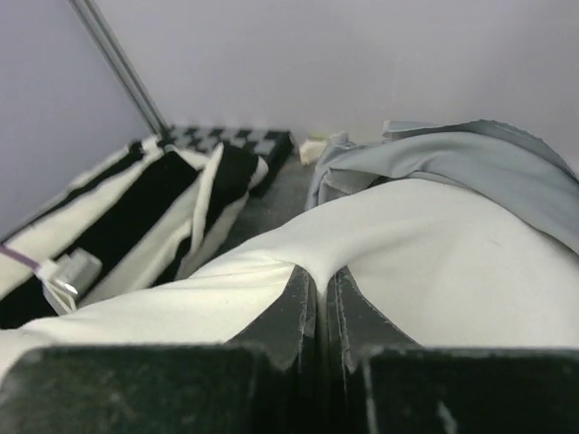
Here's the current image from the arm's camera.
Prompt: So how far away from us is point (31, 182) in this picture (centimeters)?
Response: About 80.4 centimeters.

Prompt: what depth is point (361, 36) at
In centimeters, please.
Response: About 66.0 centimeters.

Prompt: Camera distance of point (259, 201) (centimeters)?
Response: About 81.1 centimeters.

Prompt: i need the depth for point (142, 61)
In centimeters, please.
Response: About 90.5 centimeters.

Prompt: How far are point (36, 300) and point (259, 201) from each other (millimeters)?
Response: About 406 millimeters.

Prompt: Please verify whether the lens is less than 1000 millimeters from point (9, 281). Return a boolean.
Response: True

